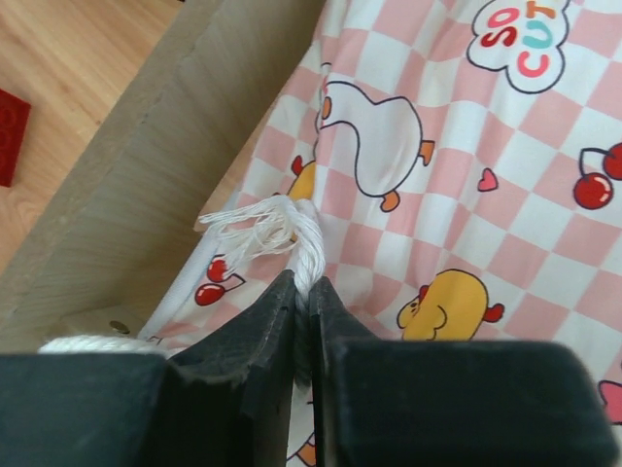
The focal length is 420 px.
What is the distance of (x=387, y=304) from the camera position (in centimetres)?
15.5

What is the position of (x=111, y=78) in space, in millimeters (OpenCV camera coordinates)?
(-147, -114, 307)

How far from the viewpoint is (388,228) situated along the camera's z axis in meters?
0.156

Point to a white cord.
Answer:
[277,224]

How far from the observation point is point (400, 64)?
14.6 centimetres

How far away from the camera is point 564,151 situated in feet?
0.453

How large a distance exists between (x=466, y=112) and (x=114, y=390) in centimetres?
14.1

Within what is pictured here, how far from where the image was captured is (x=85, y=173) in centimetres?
14.5

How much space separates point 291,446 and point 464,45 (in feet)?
0.523

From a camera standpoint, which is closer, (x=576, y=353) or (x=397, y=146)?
(x=576, y=353)

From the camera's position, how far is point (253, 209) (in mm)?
171

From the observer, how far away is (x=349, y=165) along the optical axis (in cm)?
15.3

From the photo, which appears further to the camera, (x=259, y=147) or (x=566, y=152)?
(x=259, y=147)

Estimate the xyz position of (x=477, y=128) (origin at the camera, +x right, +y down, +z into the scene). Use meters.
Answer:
(0.058, -0.036, 0.143)

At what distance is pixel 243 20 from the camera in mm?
160

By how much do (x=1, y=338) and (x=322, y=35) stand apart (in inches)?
6.71

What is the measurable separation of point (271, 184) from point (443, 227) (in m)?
0.075

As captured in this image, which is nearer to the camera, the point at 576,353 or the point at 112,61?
the point at 576,353
